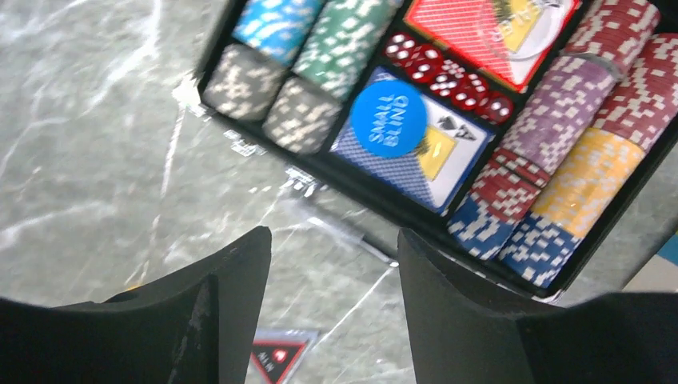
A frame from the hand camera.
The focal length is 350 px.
distance camera to the spot at (296,190) ... 24 centimeters
spatial distance the spot at (48,302) to the spot at (153,368) ... 33 centimeters
the spot at (376,157) z distance from camera ... 24 centimeters
greater camera distance (the spot at (153,368), the spot at (48,302)) ... the spot at (48,302)
nearer item, the spot at (284,332) vs the spot at (157,290) ... the spot at (157,290)
dist the spot at (284,332) to the spot at (176,114) ... 20 centimeters
the spot at (157,290) to the spot at (376,157) dist ... 18 centimeters
viewer distance to the spot at (176,114) ... 26 centimeters
